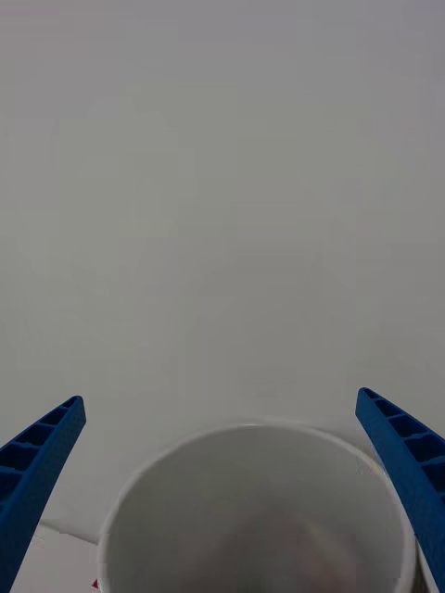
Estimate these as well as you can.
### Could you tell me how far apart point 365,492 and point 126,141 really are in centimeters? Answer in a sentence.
The segment joining point 365,492 and point 126,141 has a length of 36.1 centimeters.

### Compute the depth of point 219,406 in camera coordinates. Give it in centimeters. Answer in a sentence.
Judging by eye, point 219,406 is 36.3 centimeters from the camera.

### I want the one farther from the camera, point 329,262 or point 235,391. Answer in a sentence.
Of point 329,262 and point 235,391, the more distant from the viewpoint is point 235,391.

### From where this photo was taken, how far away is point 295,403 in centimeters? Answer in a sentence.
The distance from the camera to point 295,403 is 32.7 centimeters.

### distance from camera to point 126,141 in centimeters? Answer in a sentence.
The range from the camera to point 126,141 is 33.8 centimeters.

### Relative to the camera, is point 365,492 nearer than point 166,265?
Yes

